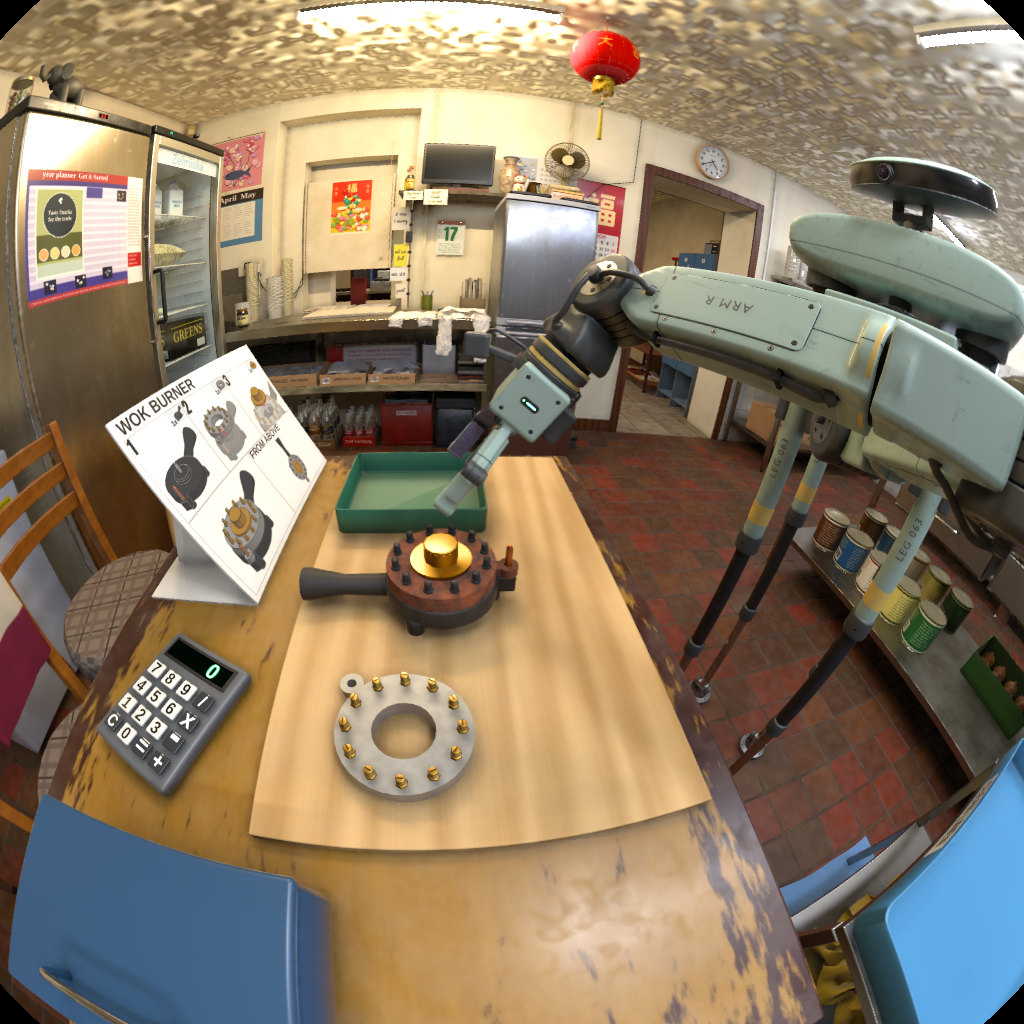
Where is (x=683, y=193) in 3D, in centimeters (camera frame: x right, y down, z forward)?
(136.7, -253.9, 247.4)

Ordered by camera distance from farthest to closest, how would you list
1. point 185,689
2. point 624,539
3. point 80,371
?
point 624,539, point 80,371, point 185,689

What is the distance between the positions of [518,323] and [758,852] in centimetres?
226.6

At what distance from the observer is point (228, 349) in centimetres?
242.1

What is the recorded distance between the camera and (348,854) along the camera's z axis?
24.9 cm

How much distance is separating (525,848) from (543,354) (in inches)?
16.89

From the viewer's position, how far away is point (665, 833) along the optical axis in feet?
0.929

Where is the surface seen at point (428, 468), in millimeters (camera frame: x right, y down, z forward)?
(-158, -82, 780)

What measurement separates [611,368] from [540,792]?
10.035 ft

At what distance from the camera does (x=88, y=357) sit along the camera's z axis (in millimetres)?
801

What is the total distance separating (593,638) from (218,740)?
43.6 cm

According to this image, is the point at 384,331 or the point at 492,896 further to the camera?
the point at 384,331

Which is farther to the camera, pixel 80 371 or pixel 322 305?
pixel 322 305

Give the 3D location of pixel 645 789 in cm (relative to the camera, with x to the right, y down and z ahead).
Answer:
(12.3, 25.5, 31.4)

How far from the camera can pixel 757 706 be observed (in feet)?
3.883

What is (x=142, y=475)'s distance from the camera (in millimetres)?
351

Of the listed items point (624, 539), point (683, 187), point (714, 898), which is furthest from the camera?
point (683, 187)

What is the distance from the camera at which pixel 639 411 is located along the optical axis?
12.571ft

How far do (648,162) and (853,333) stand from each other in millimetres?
3144

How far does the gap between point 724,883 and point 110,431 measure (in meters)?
0.771

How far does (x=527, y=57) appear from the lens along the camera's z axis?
4.238ft

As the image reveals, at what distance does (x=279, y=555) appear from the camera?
564 millimetres

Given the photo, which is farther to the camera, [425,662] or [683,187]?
[683,187]
